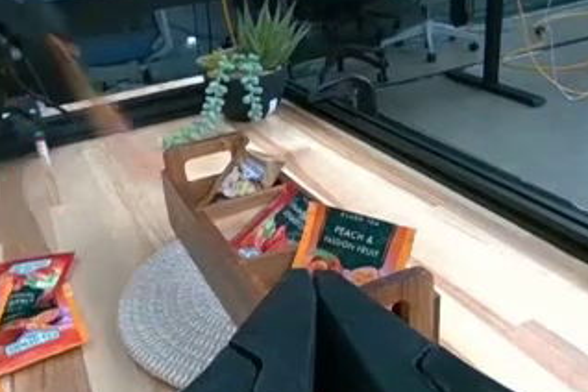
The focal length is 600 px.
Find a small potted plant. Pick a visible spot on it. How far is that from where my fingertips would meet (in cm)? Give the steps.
Where the fingertips would meet: at (322, 292), depth: about 10.9 cm
Small potted plant: at (245, 67), depth: about 69.2 cm
Ahead = object depth - fingertip depth = 69.2 - 10.9 = 58.3 cm
Right of the fingertips: about -3.3 cm
Down from the fingertips: about -16.1 cm
Straight-line distance = sqrt(ahead^2 + right^2 + down^2) = sqrt(58.3^2 + (-3.3)^2 + (-16.1)^2) = 60.6 cm
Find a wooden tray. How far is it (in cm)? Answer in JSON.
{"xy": [241, 280], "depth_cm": 33.7}
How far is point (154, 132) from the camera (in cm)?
73.1
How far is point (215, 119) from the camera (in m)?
0.716
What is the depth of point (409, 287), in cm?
28.2
